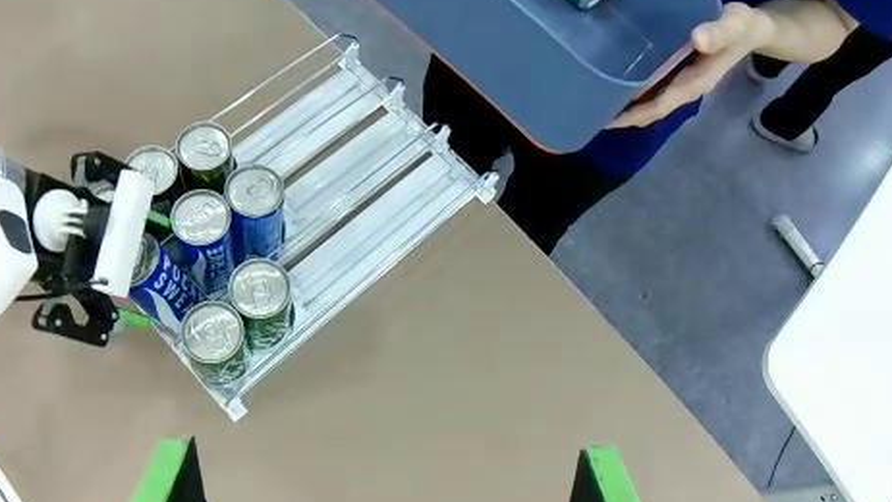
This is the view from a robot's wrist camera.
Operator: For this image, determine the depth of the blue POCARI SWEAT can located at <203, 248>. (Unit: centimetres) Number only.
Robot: 57.2
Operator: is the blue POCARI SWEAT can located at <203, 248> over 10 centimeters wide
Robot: No.
